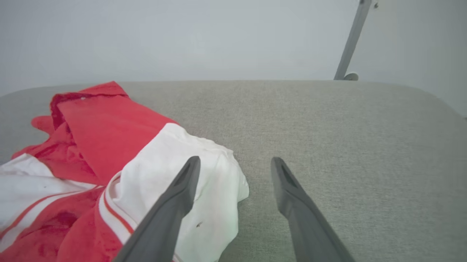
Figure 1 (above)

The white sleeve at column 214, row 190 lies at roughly 15.6 centimeters from the camera.
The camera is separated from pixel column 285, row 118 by 26.9 centimeters.
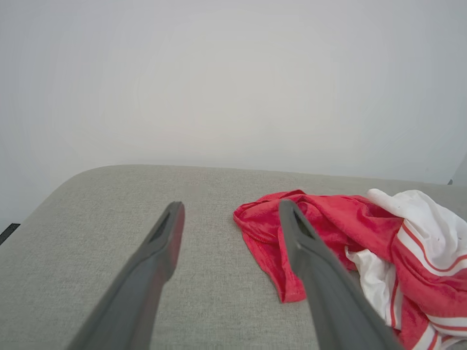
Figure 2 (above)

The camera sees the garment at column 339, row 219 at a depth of 25.7 centimeters.
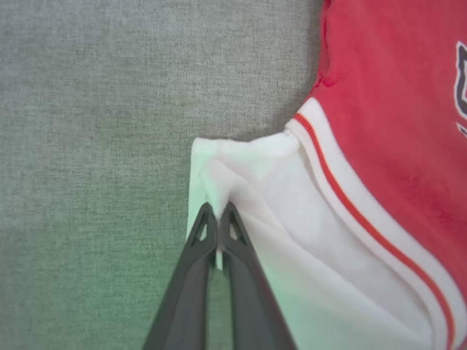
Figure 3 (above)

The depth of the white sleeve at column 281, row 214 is 11.6 centimeters.
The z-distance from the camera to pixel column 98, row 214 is 10.1 centimeters.
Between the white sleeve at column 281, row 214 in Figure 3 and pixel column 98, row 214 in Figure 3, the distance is 8.3 centimeters.
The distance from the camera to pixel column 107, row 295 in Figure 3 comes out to 10.4 centimeters.
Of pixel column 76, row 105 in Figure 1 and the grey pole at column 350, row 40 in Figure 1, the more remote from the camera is the grey pole at column 350, row 40 in Figure 1.
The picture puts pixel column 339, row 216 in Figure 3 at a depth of 12.2 centimeters.
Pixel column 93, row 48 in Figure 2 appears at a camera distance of 45.0 centimeters.
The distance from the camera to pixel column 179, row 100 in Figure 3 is 10.5 centimeters.
